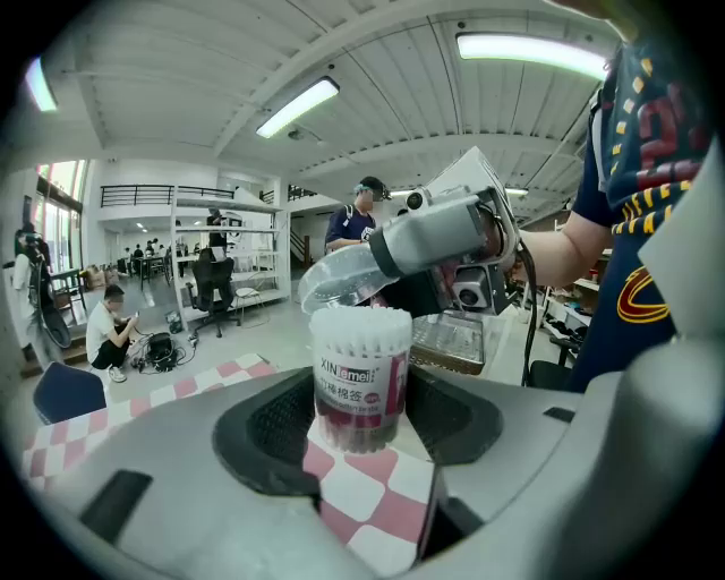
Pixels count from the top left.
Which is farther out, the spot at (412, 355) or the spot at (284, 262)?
spot at (284, 262)

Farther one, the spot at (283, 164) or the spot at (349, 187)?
spot at (349, 187)

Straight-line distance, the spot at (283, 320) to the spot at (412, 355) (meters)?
2.31

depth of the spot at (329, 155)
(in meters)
2.79

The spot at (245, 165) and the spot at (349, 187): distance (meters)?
2.77

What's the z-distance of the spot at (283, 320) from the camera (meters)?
2.60

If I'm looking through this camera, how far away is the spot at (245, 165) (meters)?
2.51

